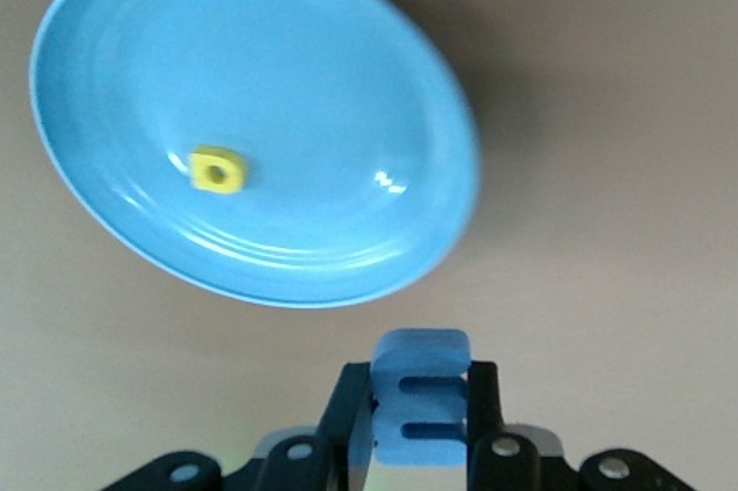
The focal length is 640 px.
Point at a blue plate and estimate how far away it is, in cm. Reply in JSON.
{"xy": [253, 119], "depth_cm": 29.8}
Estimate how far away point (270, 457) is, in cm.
11.5
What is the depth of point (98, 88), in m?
0.287
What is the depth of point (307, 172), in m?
0.312
